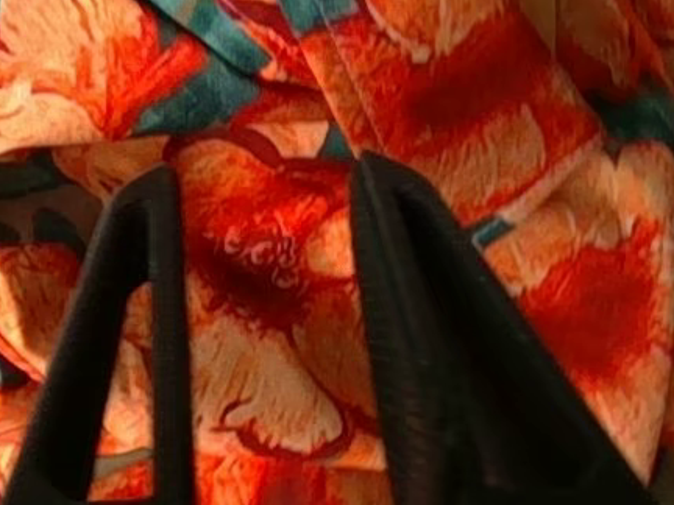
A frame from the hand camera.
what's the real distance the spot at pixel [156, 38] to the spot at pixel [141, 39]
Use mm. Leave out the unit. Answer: 3
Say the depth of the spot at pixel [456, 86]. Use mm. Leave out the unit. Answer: 212
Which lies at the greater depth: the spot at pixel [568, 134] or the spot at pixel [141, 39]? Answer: spot at pixel [568, 134]
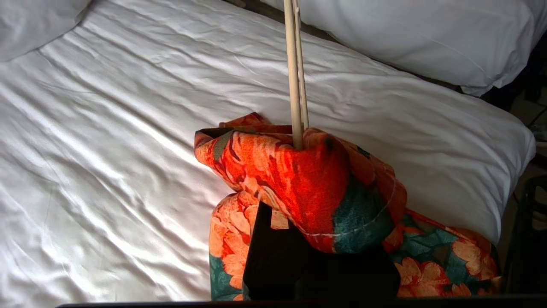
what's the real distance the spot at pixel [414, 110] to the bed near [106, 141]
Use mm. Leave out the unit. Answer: 561
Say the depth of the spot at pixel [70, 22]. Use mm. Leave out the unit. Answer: 700
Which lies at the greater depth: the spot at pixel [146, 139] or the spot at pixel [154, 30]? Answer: spot at pixel [154, 30]
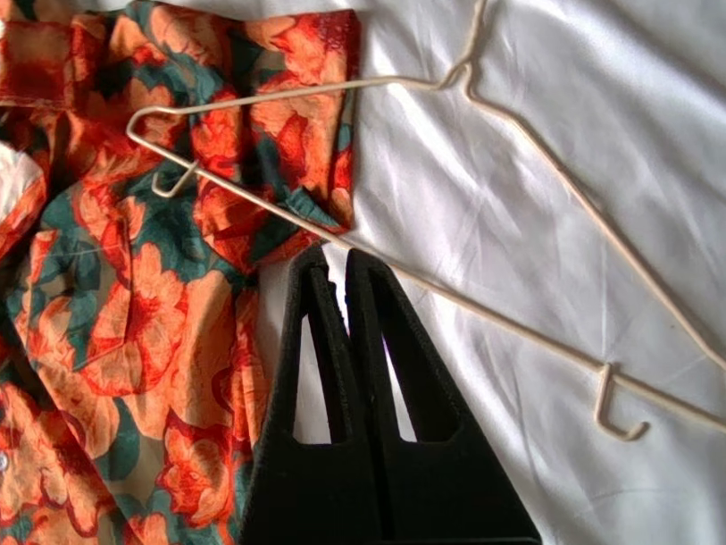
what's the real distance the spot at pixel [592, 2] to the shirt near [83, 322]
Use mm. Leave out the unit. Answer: 376
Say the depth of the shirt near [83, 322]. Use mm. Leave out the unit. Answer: 390
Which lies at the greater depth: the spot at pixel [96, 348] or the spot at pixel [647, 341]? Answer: spot at pixel [96, 348]
